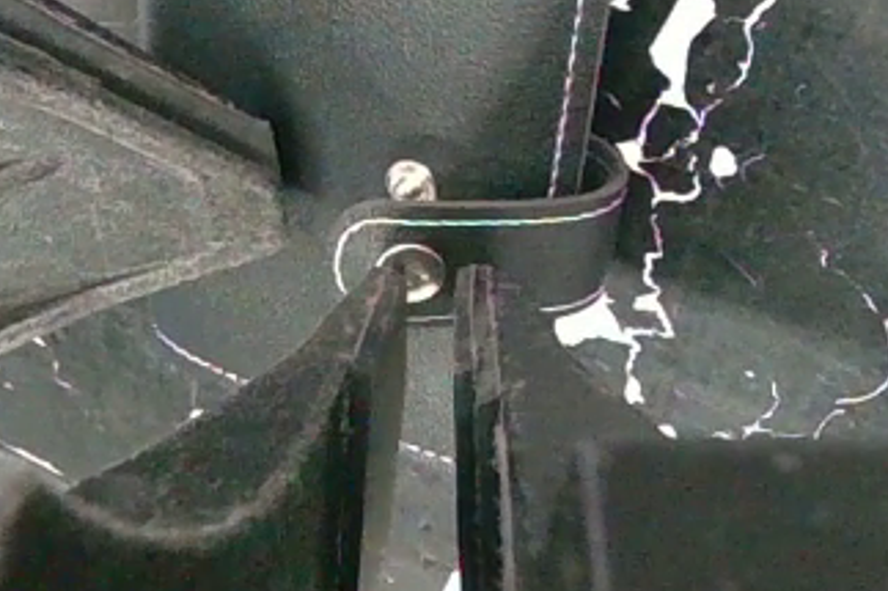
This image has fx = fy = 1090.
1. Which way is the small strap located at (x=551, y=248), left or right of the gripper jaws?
right
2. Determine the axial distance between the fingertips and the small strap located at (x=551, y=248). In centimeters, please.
0.9 centimeters
